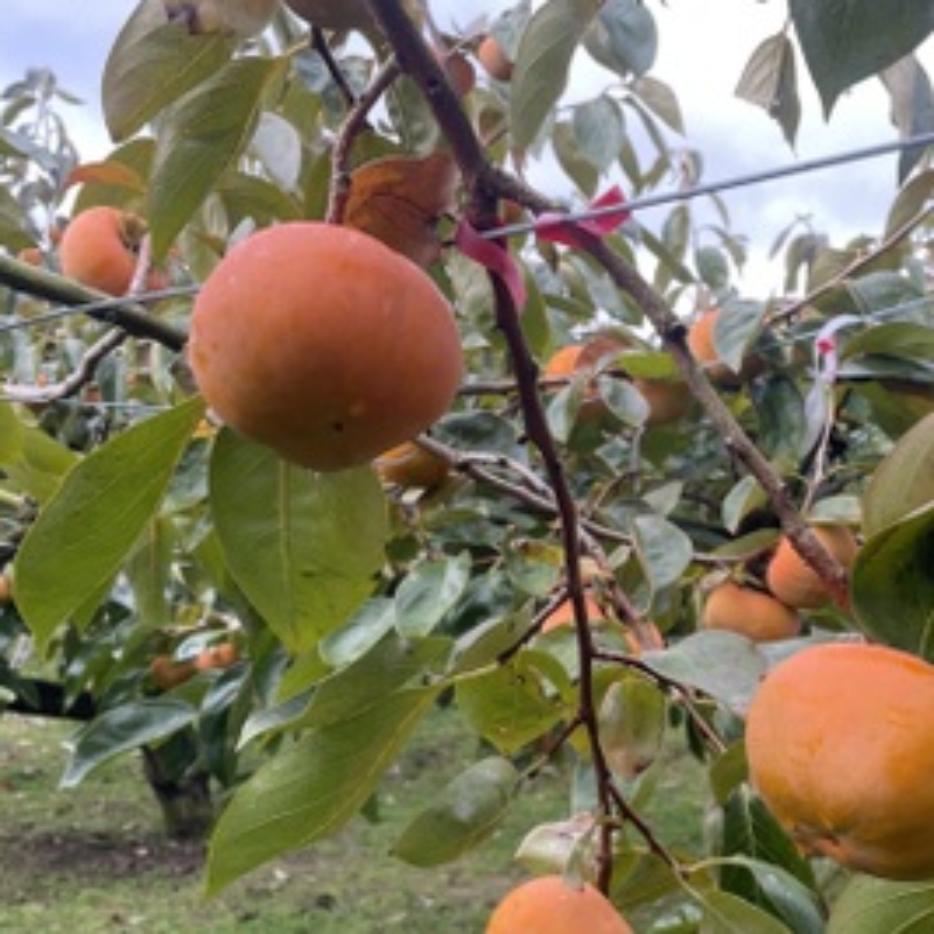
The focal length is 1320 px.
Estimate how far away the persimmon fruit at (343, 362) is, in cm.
46.6
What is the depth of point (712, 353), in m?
1.38
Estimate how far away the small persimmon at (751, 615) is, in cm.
107.0
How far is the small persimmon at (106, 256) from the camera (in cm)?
135.9
